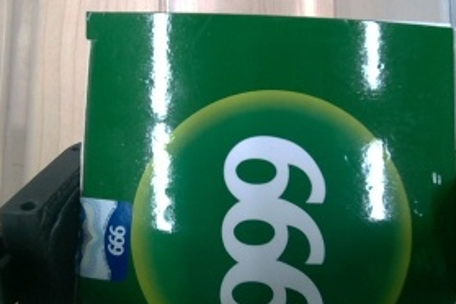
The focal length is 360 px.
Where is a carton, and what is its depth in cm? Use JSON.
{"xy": [272, 103], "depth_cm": 7.0}
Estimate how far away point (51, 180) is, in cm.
7.4
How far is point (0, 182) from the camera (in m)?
0.186
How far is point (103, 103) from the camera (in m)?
0.072
